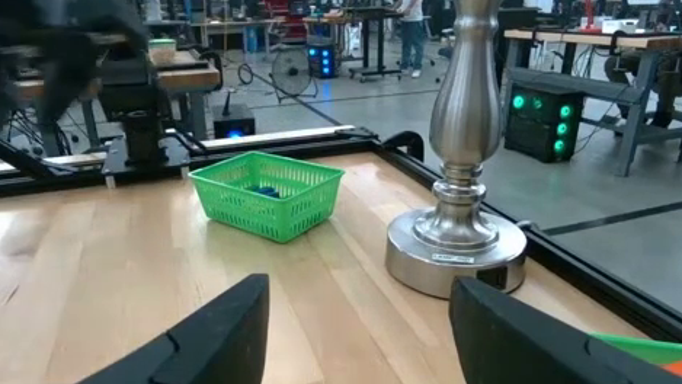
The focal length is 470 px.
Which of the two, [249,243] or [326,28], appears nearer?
[249,243]

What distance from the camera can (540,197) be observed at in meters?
2.647

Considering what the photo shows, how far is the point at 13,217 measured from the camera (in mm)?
574

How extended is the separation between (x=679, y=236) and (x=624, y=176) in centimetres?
78.7

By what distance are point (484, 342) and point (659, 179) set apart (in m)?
3.314

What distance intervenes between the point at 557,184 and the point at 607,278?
2.651 meters

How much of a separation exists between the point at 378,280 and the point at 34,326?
29.2cm

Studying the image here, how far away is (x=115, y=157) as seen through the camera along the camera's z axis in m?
0.721

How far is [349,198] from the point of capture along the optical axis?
613 millimetres

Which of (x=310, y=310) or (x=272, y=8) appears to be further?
(x=272, y=8)

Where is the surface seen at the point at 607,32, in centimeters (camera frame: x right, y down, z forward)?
(132.0, -78.8, 243.8)

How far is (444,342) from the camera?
1.133ft

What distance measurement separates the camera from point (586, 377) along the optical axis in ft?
0.204

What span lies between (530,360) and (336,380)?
0.851 ft

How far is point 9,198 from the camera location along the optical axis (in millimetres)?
633

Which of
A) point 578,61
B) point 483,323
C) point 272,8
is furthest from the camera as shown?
point 272,8

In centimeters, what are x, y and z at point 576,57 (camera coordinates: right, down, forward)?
(158.7, -90.4, 329.9)

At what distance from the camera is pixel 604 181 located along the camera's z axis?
9.379 ft

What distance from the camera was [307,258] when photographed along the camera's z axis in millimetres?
469

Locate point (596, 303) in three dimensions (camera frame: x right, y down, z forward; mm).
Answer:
(208, 91, 386)

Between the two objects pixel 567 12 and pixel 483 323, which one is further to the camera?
pixel 567 12

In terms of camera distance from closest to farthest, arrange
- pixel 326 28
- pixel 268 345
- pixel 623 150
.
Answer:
1. pixel 268 345
2. pixel 623 150
3. pixel 326 28

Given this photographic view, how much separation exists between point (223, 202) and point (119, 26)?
0.677 ft
